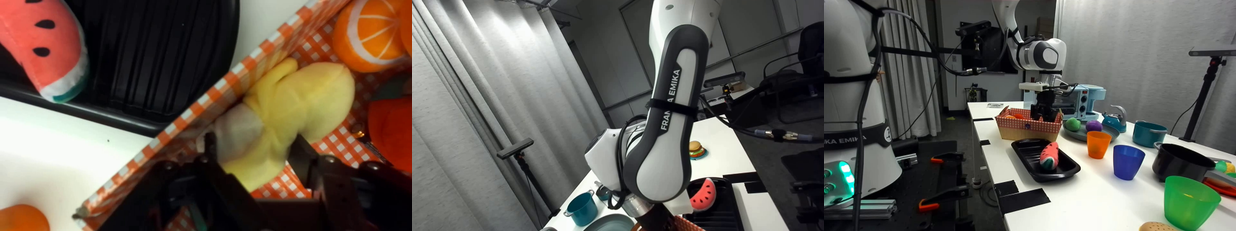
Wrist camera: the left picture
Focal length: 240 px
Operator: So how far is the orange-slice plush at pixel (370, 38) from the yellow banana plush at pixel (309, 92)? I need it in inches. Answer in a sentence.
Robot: The distance is about 2.1 inches.
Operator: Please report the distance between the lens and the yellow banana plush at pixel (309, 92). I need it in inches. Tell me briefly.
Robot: Roughly 5.9 inches.
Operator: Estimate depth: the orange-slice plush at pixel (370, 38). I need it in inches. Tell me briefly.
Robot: About 6.0 inches.
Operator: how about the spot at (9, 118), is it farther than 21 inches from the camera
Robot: Nope.
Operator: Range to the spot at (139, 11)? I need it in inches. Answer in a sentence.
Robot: I'd say 7.9 inches.
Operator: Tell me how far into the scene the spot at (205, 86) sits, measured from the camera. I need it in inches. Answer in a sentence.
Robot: It's about 7.1 inches away.
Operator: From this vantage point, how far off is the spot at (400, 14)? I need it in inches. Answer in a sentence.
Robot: I'd say 5.3 inches.
